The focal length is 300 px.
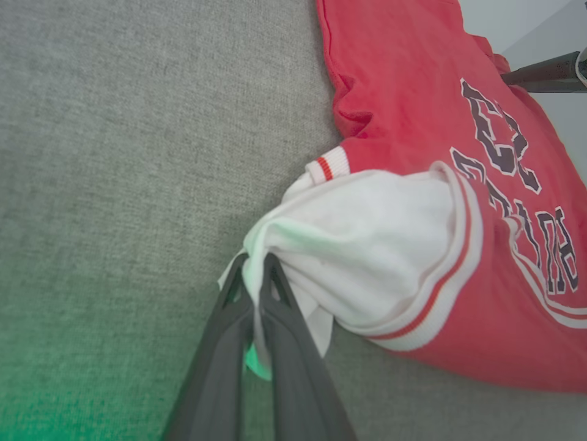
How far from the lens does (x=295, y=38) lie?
14.3 cm

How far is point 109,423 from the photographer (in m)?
0.071

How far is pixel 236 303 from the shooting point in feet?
0.242

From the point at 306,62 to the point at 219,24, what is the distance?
4.3 cm

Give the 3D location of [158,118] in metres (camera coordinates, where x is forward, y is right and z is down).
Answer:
(0.095, -0.045, -0.034)

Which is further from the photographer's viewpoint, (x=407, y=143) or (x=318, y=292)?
(x=407, y=143)

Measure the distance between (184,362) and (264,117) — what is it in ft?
0.299

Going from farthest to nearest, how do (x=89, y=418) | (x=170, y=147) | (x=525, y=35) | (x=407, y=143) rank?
(x=525, y=35) > (x=407, y=143) > (x=170, y=147) > (x=89, y=418)

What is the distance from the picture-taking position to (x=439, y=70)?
190mm

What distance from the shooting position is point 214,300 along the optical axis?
0.300 feet

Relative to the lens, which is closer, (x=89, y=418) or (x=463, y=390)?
(x=89, y=418)

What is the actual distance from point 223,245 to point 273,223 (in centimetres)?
2.2

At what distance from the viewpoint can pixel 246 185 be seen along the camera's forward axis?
0.349 feet

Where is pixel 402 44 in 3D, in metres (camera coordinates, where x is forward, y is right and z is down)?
(0.175, 0.062, -0.101)

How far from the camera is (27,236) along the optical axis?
69 mm

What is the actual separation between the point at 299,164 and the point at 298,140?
0.035ft

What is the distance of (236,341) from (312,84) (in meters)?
0.117

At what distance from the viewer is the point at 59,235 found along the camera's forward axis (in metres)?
0.073

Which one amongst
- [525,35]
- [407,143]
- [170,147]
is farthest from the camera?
[525,35]

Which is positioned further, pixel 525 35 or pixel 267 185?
pixel 525 35

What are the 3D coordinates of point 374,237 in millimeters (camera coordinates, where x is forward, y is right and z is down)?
(91, 23, 5)

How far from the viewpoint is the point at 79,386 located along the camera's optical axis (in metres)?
0.069

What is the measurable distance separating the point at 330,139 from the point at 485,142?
12.8cm
